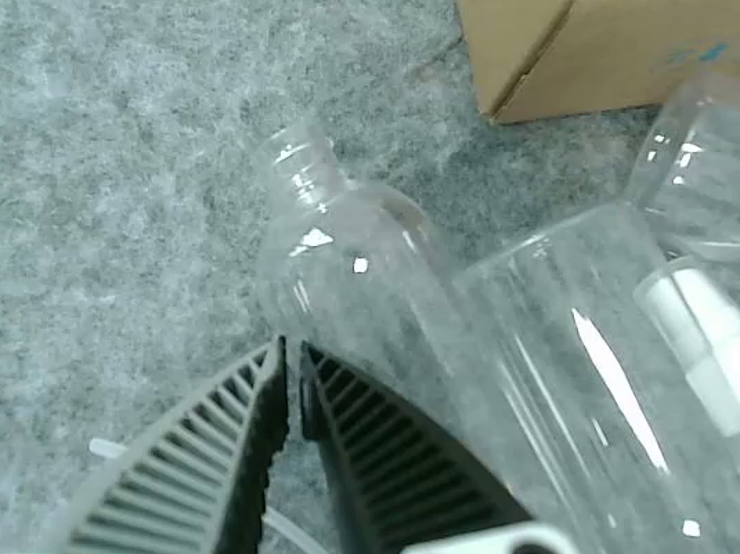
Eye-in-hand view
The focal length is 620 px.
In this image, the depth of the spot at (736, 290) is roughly 174 mm.
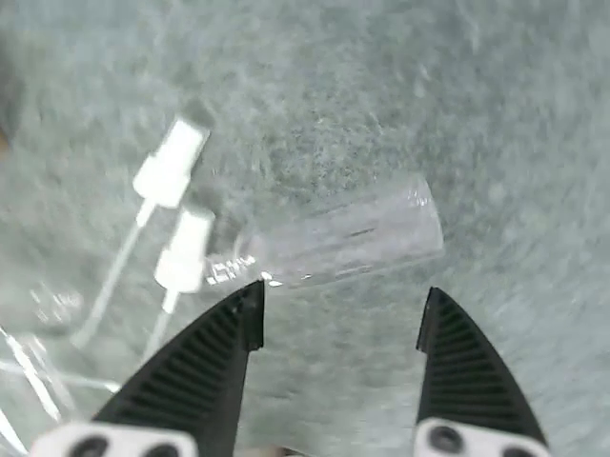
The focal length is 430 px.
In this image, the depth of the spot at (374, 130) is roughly 219 mm.
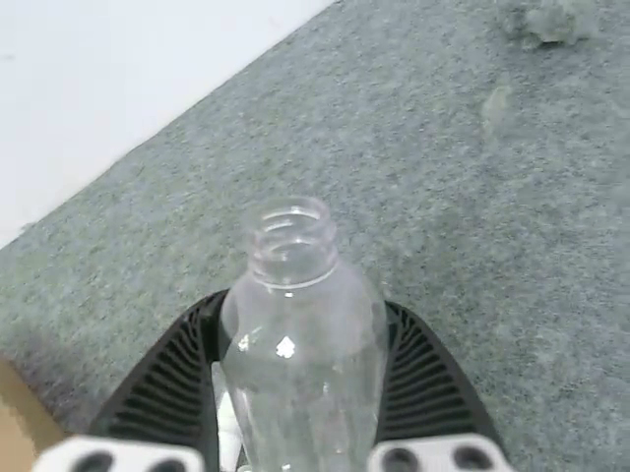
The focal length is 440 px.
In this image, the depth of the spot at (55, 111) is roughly 414 mm.
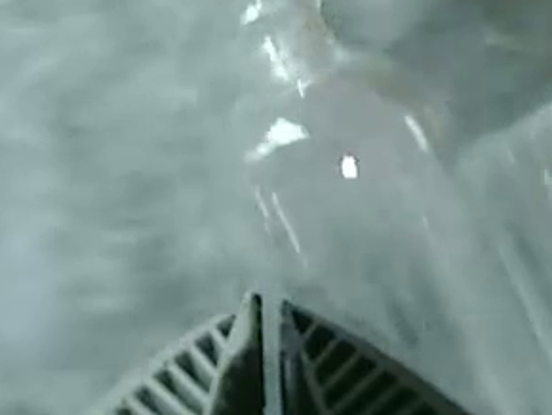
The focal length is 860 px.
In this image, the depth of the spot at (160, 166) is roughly 162 mm.
